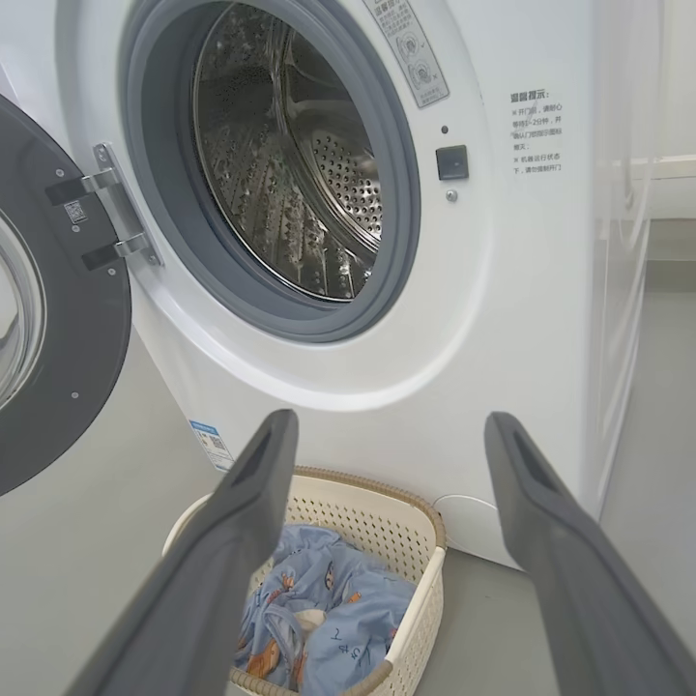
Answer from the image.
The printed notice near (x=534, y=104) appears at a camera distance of 27.2 cm.
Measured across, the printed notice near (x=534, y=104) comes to 2.9 cm.
